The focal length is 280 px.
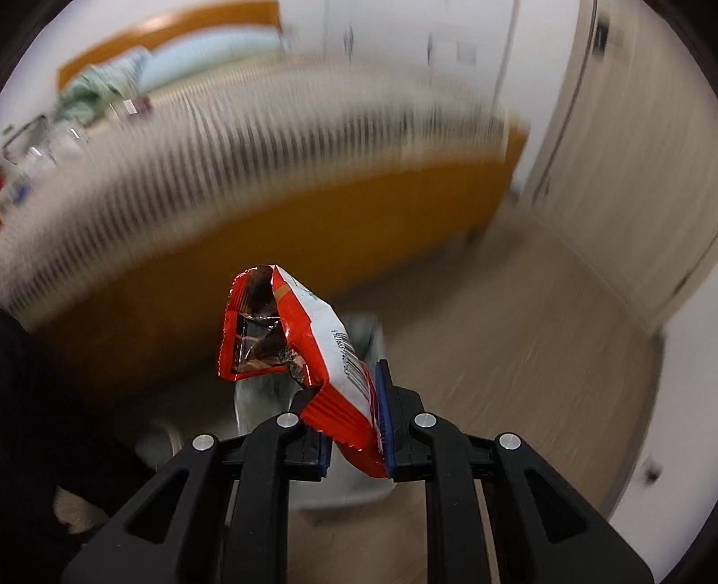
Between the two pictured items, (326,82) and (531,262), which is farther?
(531,262)

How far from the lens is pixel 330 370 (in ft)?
0.309

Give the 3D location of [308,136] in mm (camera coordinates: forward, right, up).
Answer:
(301, -61, 203)

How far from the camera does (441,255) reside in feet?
2.647

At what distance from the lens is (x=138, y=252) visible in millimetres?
254

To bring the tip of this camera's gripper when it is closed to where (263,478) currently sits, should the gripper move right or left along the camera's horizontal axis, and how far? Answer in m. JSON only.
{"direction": "left", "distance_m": 0.023}

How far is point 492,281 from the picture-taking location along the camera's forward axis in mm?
760

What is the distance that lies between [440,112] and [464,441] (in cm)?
50.2

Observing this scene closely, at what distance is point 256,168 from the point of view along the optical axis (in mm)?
290

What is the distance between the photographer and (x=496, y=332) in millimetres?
654

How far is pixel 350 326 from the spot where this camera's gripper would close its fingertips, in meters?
0.299

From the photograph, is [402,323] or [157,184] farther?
[402,323]

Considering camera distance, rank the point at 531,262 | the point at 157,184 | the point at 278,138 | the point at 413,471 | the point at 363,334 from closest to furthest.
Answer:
1. the point at 413,471
2. the point at 157,184
3. the point at 278,138
4. the point at 363,334
5. the point at 531,262

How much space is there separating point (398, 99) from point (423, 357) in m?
0.525

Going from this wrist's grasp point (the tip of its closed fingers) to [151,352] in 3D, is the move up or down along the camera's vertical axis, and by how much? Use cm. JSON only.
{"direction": "down", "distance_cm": 6.1}

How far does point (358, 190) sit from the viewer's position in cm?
41.1

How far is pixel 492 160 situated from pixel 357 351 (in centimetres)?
54.5

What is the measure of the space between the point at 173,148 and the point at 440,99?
0.456 m

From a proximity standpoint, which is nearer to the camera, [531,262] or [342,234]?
[342,234]

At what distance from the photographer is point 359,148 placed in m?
0.348

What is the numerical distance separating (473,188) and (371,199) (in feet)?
1.071

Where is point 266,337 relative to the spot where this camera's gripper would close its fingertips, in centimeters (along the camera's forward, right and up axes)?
(3.2, -5.7, 1.3)

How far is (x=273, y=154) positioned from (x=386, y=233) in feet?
1.010

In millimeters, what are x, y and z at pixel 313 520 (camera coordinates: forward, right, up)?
(384, -81, -409)

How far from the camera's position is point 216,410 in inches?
19.03

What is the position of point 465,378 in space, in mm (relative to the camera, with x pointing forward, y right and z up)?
(577, 245, -181)

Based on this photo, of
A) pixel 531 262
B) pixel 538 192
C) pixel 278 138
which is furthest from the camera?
pixel 538 192
